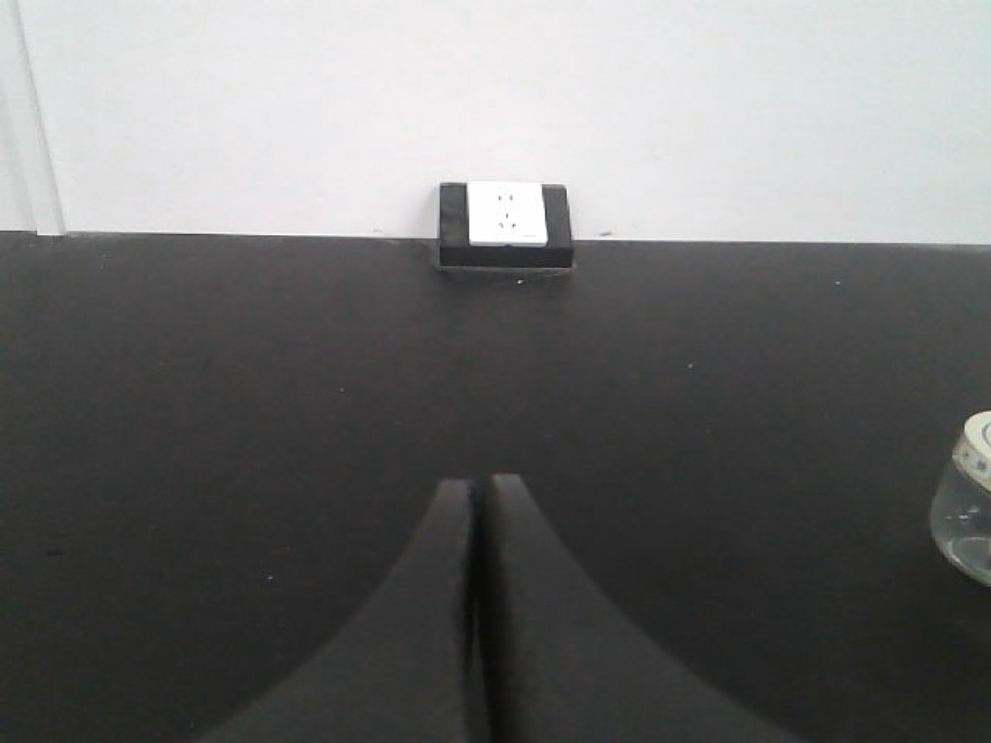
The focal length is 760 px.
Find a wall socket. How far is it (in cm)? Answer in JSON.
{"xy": [507, 215], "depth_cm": 83.8}
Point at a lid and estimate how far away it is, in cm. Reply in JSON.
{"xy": [971, 452], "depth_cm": 42.1}
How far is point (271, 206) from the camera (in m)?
0.87
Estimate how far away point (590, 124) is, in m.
0.86
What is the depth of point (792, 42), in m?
0.83
